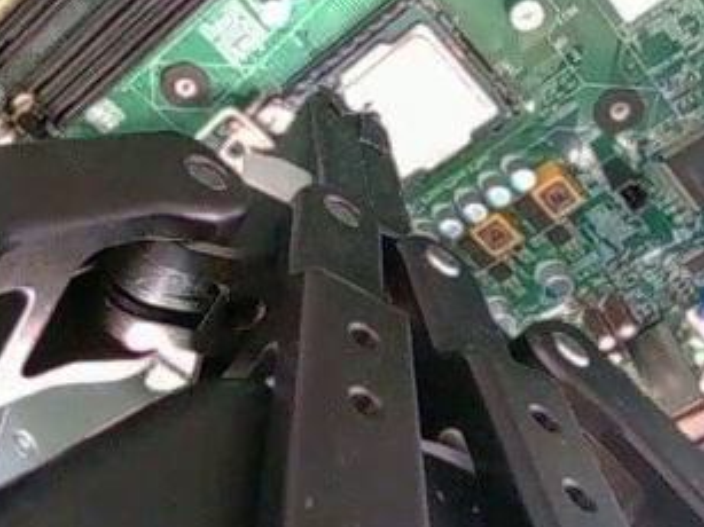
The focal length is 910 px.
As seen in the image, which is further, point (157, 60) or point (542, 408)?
point (157, 60)

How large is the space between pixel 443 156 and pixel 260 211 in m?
0.110

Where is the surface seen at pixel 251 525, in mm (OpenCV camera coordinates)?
(-8, 21, 74)

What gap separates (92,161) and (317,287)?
30 millimetres

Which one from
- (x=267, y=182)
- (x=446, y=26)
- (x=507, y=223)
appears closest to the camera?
(x=267, y=182)

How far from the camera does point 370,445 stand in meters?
0.080

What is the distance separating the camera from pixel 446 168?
0.228m

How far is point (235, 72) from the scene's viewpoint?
0.213 m

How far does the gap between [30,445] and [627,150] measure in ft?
0.518

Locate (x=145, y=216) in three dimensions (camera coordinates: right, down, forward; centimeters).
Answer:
(-2.3, -0.5, 10.1)

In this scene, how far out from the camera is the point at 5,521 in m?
0.063

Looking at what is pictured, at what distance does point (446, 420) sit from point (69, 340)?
44 mm

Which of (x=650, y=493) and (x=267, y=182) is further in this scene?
(x=267, y=182)

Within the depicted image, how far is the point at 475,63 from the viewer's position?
0.696ft

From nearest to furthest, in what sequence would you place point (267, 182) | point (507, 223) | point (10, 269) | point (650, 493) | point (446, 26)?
point (10, 269)
point (650, 493)
point (267, 182)
point (446, 26)
point (507, 223)

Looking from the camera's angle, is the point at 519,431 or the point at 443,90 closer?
the point at 519,431

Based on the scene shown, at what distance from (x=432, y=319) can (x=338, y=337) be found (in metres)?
0.024

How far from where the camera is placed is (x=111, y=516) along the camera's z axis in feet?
0.223

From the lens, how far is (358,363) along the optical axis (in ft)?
0.294

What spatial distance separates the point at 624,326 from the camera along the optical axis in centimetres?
25.2

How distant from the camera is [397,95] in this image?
211 mm

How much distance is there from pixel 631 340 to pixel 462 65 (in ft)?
0.338

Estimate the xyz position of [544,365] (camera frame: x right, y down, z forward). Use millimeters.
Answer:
(24, 13, 118)
